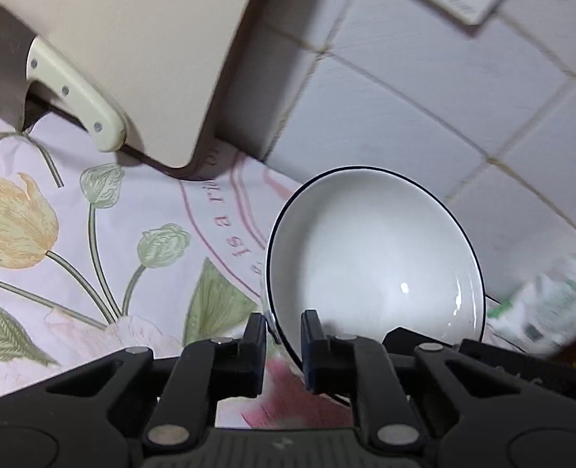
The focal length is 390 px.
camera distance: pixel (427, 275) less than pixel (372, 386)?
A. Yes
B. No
B

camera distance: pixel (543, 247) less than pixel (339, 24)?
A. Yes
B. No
B

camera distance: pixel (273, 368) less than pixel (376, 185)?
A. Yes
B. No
B

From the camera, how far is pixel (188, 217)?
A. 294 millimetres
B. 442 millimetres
A

